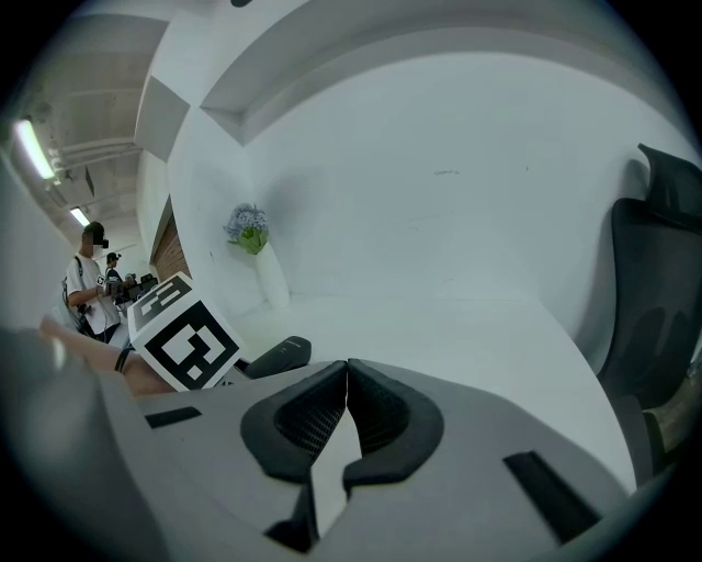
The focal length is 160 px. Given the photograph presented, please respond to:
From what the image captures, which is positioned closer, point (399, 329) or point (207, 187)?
point (399, 329)

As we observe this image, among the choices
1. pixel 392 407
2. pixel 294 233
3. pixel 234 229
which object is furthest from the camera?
pixel 294 233

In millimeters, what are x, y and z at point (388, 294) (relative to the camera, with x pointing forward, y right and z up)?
(420, 97, -43)

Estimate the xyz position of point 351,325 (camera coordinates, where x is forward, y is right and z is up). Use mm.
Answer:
(356, 1, -104)

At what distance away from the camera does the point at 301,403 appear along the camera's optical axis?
0.062 metres

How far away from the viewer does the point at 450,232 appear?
30.8 centimetres

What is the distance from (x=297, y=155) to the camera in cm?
37.6

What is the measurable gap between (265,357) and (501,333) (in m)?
0.384

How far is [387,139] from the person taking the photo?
0.937ft

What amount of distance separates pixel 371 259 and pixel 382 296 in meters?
0.104

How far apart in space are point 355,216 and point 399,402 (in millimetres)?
379

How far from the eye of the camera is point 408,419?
0.161 feet

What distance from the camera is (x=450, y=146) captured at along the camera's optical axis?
244 mm

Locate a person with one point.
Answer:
(91, 288)

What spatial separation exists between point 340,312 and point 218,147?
64.3cm

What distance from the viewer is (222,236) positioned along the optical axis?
41.5 centimetres

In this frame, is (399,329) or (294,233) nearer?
(399,329)

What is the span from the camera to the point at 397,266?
15.11 inches
